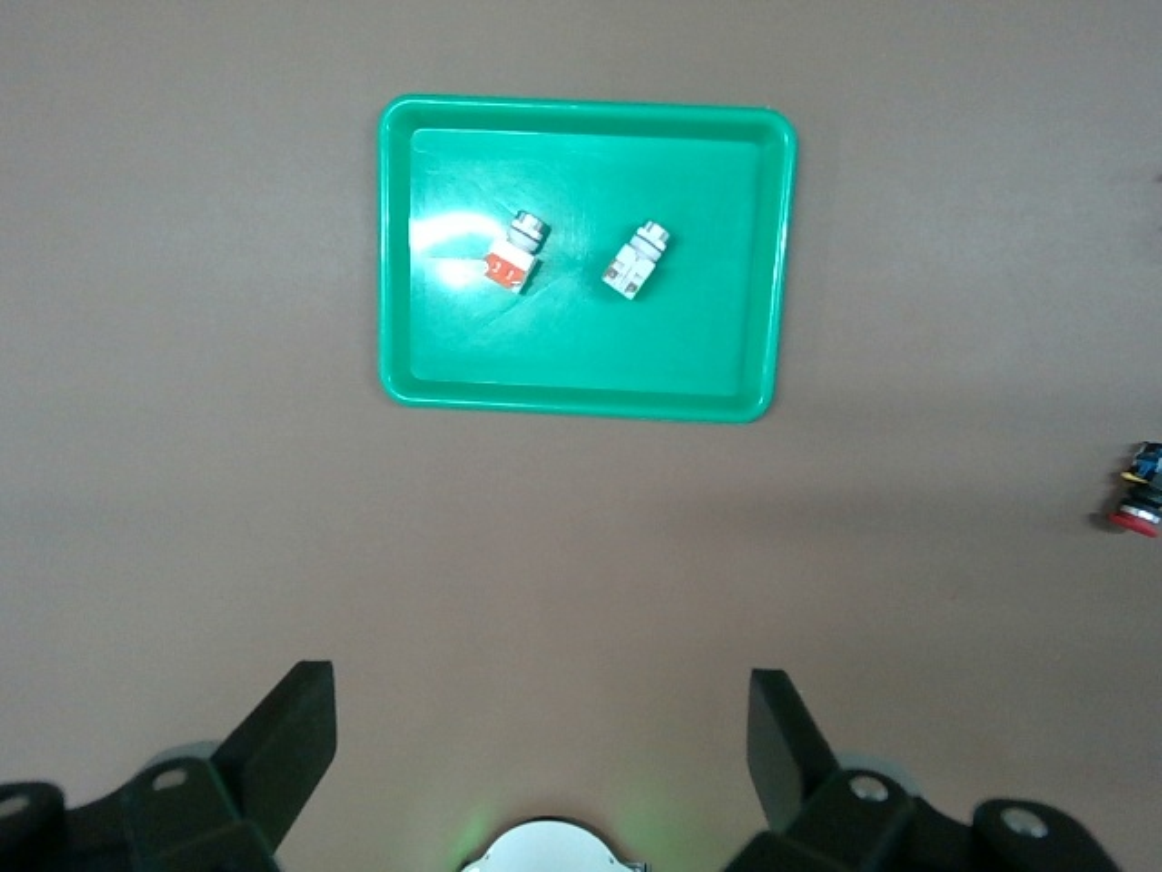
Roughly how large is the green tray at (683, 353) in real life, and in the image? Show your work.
Real size ~ 33.4 cm
Edge pixels: (382, 251), (783, 266)
Size in pixels = sqrt((783 - 382)**2 + (266 - 251)**2) = 401 px
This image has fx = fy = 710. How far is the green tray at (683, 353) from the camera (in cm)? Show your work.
Depth = focal length * real size / size in pixels = 710 * 33.4 / 401 = 59.1 cm
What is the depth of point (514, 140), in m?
0.588
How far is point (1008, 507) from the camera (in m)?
0.636
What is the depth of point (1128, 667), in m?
0.662
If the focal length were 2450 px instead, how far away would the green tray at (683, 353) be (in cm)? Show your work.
Depth = focal length * real size / size in pixels = 2450 * 33.4 / 401 = 204.1 cm
